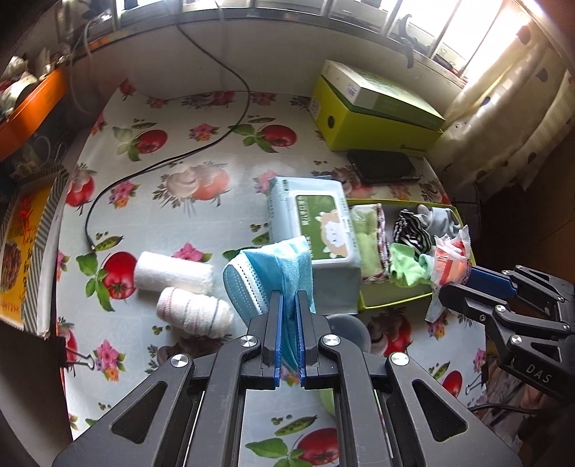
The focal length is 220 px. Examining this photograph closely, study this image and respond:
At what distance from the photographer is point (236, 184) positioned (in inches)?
12.55

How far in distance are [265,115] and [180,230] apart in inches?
11.54

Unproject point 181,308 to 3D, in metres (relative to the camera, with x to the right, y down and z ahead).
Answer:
(-0.107, 0.069, 0.200)

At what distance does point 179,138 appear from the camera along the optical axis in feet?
1.116

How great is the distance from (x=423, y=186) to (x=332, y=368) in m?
0.471

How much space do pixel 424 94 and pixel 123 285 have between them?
75.4cm

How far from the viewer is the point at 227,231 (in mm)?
286

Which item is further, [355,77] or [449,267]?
[355,77]

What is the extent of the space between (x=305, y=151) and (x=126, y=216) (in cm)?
31.9

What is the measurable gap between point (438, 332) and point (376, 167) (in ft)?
1.038

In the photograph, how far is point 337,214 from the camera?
24.8 cm

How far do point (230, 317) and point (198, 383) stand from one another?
160mm

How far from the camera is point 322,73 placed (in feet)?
1.127

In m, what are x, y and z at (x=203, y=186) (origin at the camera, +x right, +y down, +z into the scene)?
(-0.122, -0.081, 0.307)

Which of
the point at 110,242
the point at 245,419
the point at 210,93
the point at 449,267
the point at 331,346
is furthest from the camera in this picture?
the point at 210,93

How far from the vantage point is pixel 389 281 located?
25.9 cm

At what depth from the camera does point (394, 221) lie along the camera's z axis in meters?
0.341

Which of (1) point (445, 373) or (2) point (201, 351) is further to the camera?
(1) point (445, 373)

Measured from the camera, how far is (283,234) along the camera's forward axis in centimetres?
24.0

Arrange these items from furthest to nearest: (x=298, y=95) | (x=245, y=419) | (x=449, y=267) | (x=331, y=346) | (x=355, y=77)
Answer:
(x=298, y=95) → (x=355, y=77) → (x=245, y=419) → (x=449, y=267) → (x=331, y=346)

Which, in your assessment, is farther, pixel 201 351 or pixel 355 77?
pixel 355 77

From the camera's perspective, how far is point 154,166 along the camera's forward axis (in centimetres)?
30.2

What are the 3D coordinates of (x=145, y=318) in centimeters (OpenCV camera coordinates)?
(-17.5, 9.6, 22.2)
